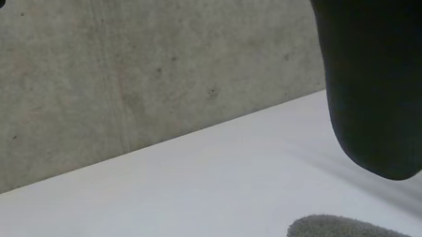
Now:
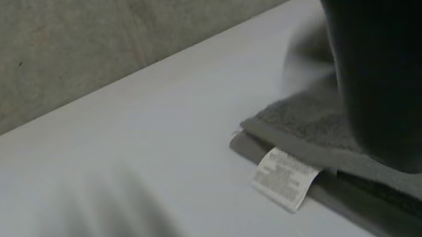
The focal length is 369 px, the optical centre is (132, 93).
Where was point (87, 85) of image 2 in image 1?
[72, 163]
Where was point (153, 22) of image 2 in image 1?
[142, 114]
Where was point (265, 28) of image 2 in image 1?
[240, 140]
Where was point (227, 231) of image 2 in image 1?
out of view
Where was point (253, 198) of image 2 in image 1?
out of view
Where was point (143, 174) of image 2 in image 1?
out of view
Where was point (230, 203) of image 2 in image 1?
out of view
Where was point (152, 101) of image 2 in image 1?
[126, 205]
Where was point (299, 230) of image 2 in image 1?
out of view
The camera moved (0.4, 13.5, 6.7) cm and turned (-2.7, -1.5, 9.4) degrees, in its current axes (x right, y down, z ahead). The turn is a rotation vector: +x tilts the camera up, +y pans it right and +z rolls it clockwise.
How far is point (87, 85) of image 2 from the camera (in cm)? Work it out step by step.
Match in image 1: (72, 163)
Lens distortion: small
Without the rotation = (72, 163) rotated by (2.7, 1.5, -9.4) degrees = (93, 153)
Disparity in y = 153 − 85 = 68 px
Pixels from centre = 153 − 93 = 60 px
Depth = (focal length × move down − pixels from centre × move ahead) ÷ disparity = (369 × 13.5 − 60 × 6.7) ÷ 68 = (4981.5 − 402) ÷ 68 = 4579.5 ÷ 68 = 67.3 cm
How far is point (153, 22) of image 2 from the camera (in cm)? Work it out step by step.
Match in image 1: (142, 114)
Lens distortion: small
Without the rotation = (142, 114) rotated by (2.7, 1.5, -9.4) degrees = (153, 94)
Disparity in y = 94 − 22 = 72 px
Pixels from centre = 94 − 93 = 1 px
Depth = (focal length × move down − pixels from centre × move ahead) ÷ disparity = (369 × 13.5 − 1 × 6.7) ÷ 72 = (4981.5 − 6.7) ÷ 72 = 4974.8 ÷ 72 = 69.1 cm
